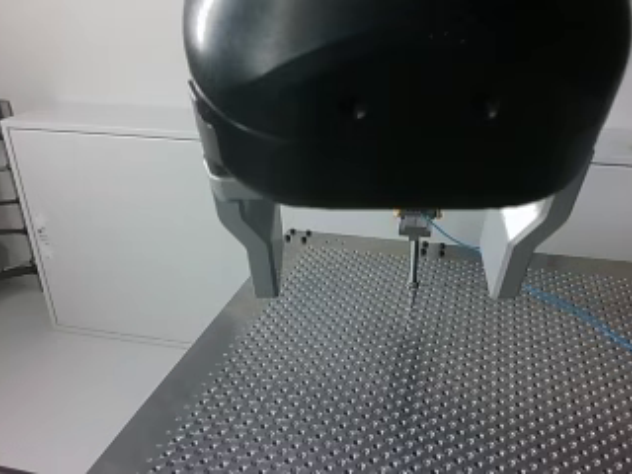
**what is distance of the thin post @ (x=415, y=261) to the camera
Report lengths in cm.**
about 88.5 cm

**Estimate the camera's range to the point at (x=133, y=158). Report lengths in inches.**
about 66.6 in

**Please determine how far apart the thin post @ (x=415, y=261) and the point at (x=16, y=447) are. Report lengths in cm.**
about 128.1 cm

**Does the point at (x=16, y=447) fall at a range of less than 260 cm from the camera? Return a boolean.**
true

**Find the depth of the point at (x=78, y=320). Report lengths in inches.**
about 79.8 in

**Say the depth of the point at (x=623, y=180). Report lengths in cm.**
about 138.0 cm

